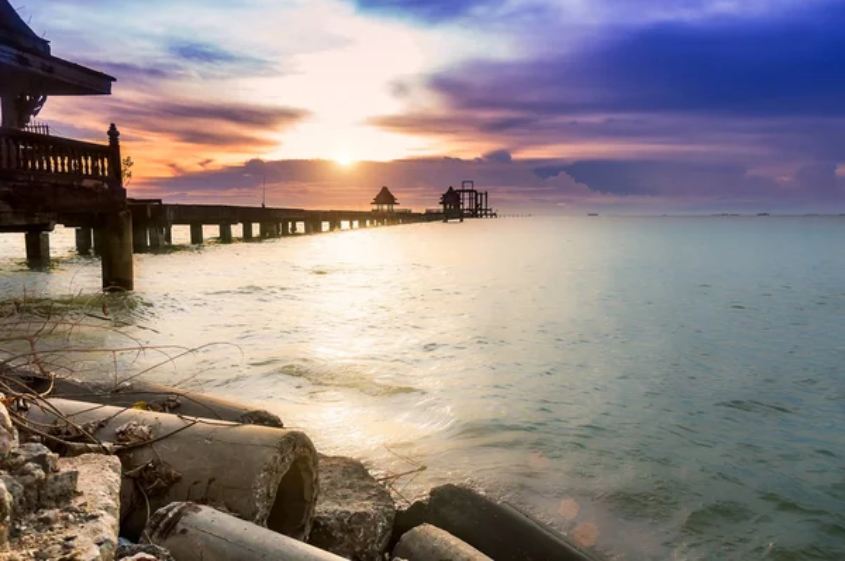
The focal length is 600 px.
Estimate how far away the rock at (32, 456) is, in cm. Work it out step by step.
Edge pixels: (0, 464), (57, 467)
Real size: about 26.3 cm
Size in the image = sqrt((57 - 0)^2 + (467 - 464)^2) = 57 px
Distance from the camera = focal length * real size / size in the image = 600 * 26.3 / 57 = 276.8 cm
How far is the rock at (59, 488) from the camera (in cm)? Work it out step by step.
Edge pixels: (39, 495), (77, 480)
Real size: about 18.2 cm
Size in the image = sqrt((77 - 39)^2 + (495 - 480)^2) = 41 px
Distance from the camera = focal length * real size / size in the image = 600 * 18.2 / 41 = 266.3 cm
